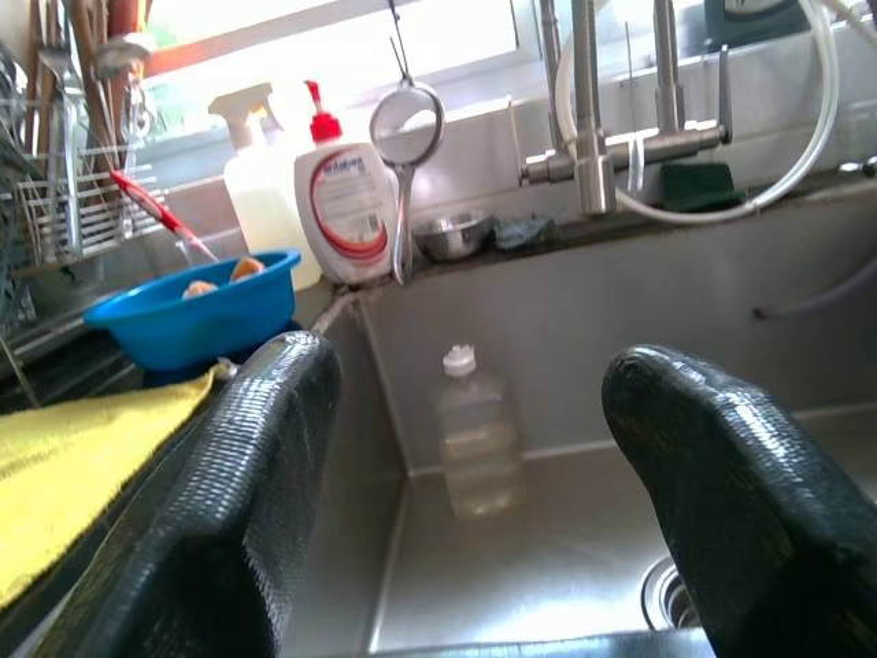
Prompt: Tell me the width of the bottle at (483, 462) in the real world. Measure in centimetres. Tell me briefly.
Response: The breadth of the bottle at (483, 462) is about 7.3 cm.

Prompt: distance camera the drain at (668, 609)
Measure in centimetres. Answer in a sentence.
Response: In camera coordinates, the drain at (668, 609) has a depth of 39.6 cm.

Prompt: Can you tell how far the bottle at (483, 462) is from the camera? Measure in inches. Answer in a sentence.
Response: In this image, the depth of the bottle at (483, 462) is roughly 20.3 in.

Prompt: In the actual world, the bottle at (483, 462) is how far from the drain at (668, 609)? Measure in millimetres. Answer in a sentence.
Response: A straight line from the bottle at (483, 462) to the drain at (668, 609) would be 191 mm long.

